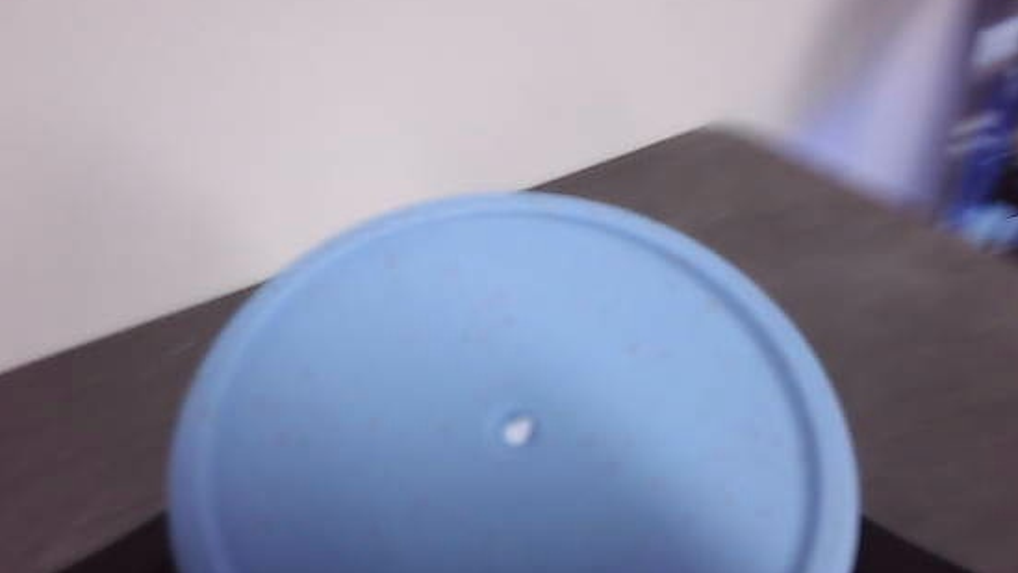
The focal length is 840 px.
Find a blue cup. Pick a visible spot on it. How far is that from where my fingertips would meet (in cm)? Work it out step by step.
Where the fingertips would meet: at (500, 469), depth ≈ 13.3 cm
Blue cup: at (514, 464), depth ≈ 9.3 cm
Forward = object depth - fingertip depth = 9.3 - 13.3 = -4.0 cm
Right of the fingertips ≈ 0.2 cm
Down from the fingertips ≈ -0.9 cm
Total distance = sqrt(forward^2 + right^2 + down^2) = sqrt((-4.0)^2 + 0.2^2 + (-0.9)^2) = 4.1 cm
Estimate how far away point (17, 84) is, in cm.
62.6
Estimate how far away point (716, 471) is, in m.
0.092
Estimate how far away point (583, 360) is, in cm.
10.0
